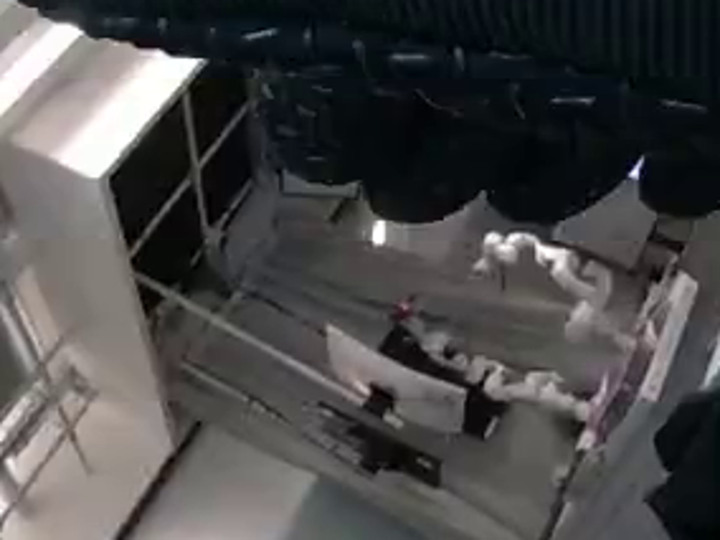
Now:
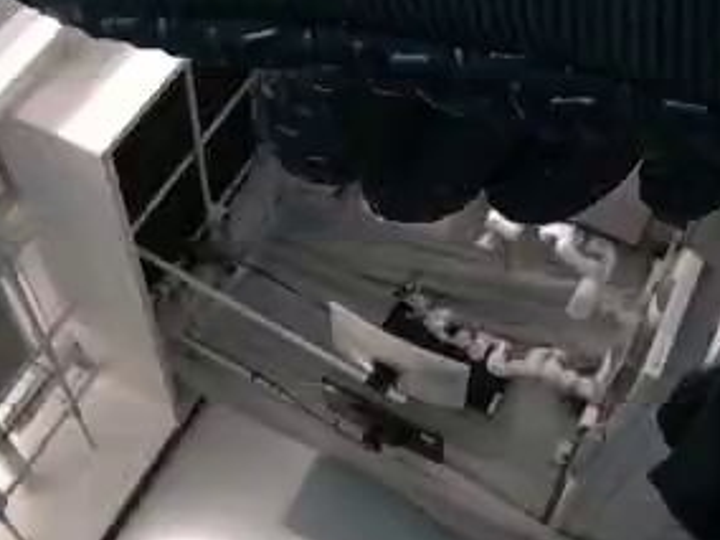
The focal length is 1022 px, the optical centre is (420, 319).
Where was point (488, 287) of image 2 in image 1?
[484, 311]
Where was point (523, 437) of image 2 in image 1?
[520, 461]
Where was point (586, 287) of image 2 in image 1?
[583, 311]
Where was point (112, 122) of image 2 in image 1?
[110, 147]
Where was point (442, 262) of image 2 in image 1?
[438, 285]
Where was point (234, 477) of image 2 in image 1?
[230, 502]
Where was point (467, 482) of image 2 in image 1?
[465, 507]
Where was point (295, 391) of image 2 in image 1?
[291, 416]
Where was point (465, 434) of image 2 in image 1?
[462, 458]
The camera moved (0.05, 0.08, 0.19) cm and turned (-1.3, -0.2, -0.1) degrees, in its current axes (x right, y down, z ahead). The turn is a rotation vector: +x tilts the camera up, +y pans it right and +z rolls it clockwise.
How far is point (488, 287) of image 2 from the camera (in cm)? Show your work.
In image 1: (484, 311)
Lens distortion: small
With the camera's turn undone = (484, 311) rotated by (1.3, 0.2, 0.1) degrees = (488, 288)
Disparity in y = 288 - 287 = 1 px, too small to triangulate
Estimated depth ≈ 524.9 cm
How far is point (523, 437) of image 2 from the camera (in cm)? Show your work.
In image 1: (520, 461)
Lens distortion: small
With the camera's turn undone = (520, 461) rotated by (1.3, 0.2, 0.1) degrees = (523, 438)
Disparity in y = 438 - 437 = 1 px, too small to triangulate
Estimated depth ≈ 515.7 cm
